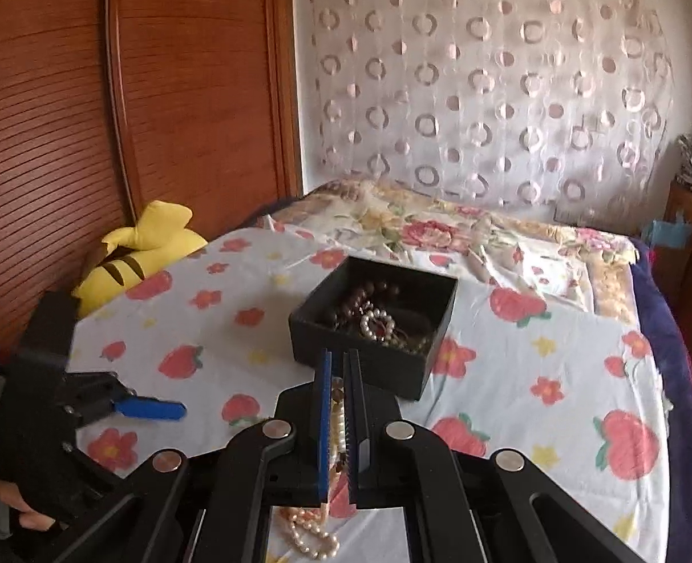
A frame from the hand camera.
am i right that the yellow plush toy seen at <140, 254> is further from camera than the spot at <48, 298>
Yes
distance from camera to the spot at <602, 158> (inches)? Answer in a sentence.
In camera coordinates, the spot at <602, 158> has a depth of 59.0 in.
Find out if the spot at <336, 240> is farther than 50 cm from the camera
Yes
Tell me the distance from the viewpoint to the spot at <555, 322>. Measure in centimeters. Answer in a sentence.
In this image, the depth of the spot at <555, 322> is roughly 36.5 cm.
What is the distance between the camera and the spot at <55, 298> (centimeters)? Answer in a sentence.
The estimated depth of the spot at <55, 298> from the camera is 15.3 cm.
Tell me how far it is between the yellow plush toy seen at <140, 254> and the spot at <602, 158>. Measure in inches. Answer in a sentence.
The 3D distance between the yellow plush toy seen at <140, 254> and the spot at <602, 158> comes to 85.5 in.
